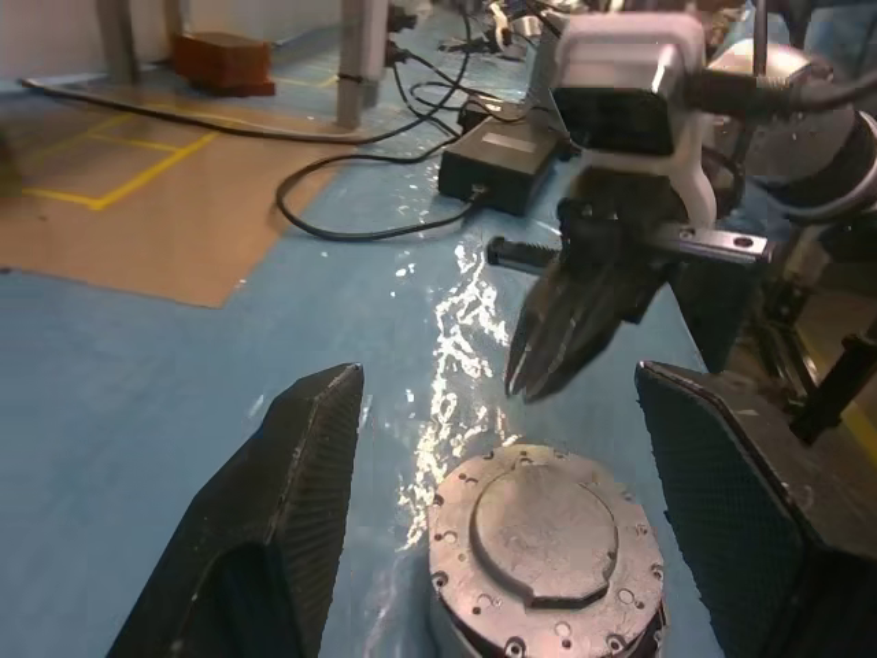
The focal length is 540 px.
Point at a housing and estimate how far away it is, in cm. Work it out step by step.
Position in the image: (547, 559)
Edges: (429, 549), (658, 549)
Span in pixels = 658 - 429 = 229 px
True span ≈ 8.7 cm
Depth = focal length × true span / span in pixels = 540 × 8.7 / 229 = 20.5 cm
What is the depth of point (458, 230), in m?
0.506
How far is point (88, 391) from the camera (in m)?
0.293
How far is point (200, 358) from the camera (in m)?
0.326
